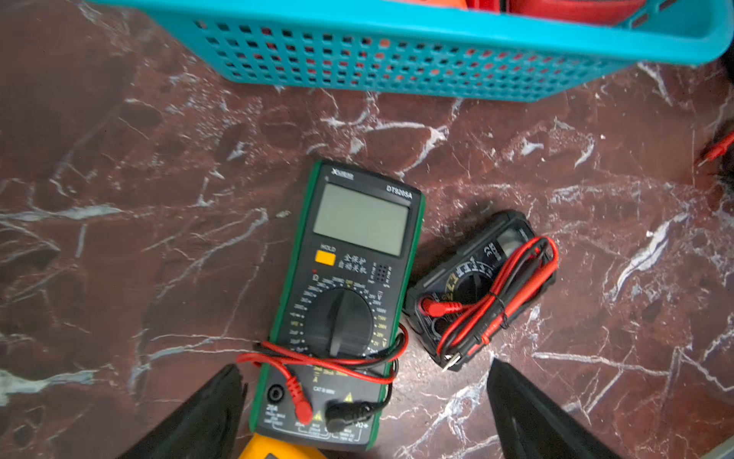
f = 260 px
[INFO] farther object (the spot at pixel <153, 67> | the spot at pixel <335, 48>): The spot at pixel <153, 67>.
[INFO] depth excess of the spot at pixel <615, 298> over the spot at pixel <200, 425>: 16.9 cm.
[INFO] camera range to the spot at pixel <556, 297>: 23.2 cm.
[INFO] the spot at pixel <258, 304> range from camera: 19.1 cm.
